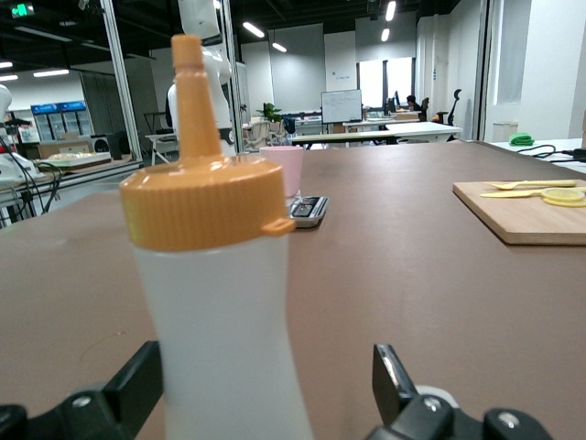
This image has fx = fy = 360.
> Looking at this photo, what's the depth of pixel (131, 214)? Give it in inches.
4.5 in
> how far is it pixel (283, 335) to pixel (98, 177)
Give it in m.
1.869 m
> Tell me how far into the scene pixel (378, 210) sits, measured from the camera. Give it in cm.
63.6 cm
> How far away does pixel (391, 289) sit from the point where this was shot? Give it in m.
0.355 m
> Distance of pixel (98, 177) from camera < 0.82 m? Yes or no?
no
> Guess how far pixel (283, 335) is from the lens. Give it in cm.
14.3 cm
